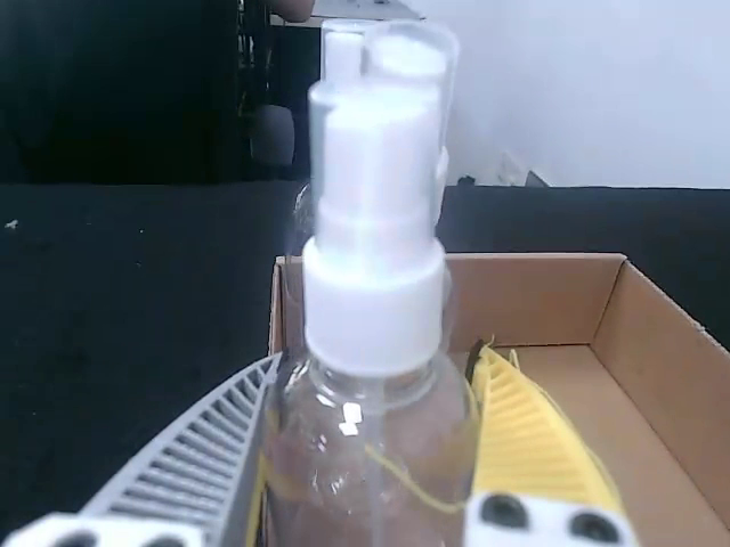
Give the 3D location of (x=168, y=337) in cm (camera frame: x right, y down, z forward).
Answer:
(-9.2, 3.5, 25.9)

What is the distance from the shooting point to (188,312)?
276 millimetres

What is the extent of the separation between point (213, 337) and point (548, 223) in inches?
10.69

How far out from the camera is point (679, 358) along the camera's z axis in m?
0.213

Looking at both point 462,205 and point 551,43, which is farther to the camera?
point 551,43

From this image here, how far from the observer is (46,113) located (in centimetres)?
46.2

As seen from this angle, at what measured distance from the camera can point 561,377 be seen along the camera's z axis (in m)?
0.250

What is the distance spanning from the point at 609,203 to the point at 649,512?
30.2 cm

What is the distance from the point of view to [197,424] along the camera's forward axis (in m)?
0.097

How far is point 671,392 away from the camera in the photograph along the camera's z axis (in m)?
0.217

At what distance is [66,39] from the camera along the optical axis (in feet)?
1.447

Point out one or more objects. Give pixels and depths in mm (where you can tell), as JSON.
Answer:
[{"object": "capped bottle", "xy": [371, 286]}, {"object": "cardboard box", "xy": [548, 296], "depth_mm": 243}, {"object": "held bottle", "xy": [367, 446]}]

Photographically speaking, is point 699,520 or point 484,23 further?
point 484,23

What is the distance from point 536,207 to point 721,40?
2.034 feet

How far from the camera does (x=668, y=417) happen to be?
0.714ft

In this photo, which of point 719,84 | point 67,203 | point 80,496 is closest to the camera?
point 80,496

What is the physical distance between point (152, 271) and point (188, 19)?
29.2cm

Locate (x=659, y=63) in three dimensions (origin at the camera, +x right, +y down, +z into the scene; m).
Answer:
(0.532, -0.353, 0.896)
